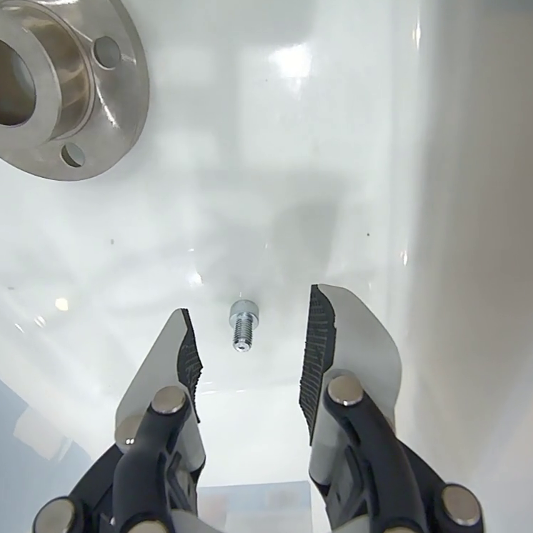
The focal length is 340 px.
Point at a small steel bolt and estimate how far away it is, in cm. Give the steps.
Pixel: (243, 326)
Edges: (238, 351), (246, 299)
Apparent span = sqrt((246 - 238)**2 + (351 - 299)**2) = 53 px
Actual span ~ 2.3 cm
Distance from the camera = focal length * actual span / apparent span = 340 * 2.3 / 53 = 14.8 cm
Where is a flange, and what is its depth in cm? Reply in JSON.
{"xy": [38, 66], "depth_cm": 7.1}
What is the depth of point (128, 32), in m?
0.082
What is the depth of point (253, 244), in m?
0.128
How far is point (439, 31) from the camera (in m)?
0.079
